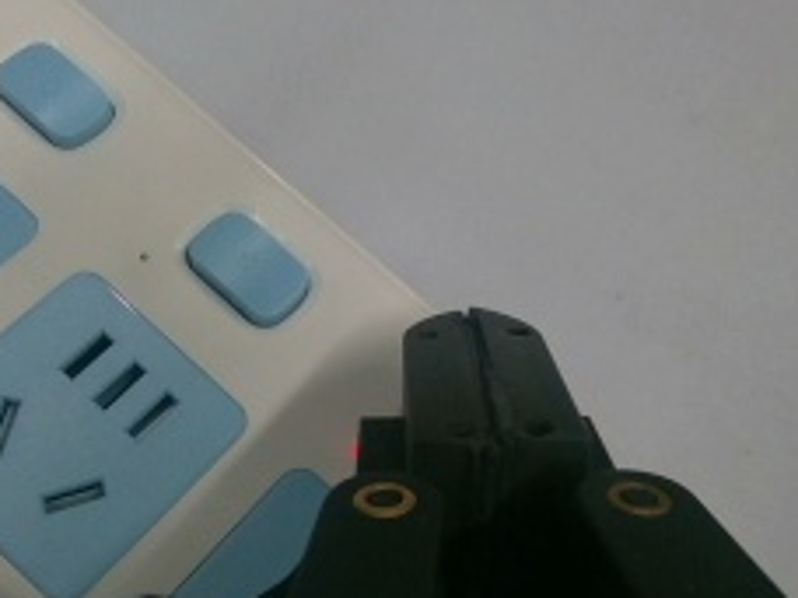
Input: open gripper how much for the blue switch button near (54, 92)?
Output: I'd put it at 0.5 inches.
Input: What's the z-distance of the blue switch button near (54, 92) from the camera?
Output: I'd say 4.6 inches.
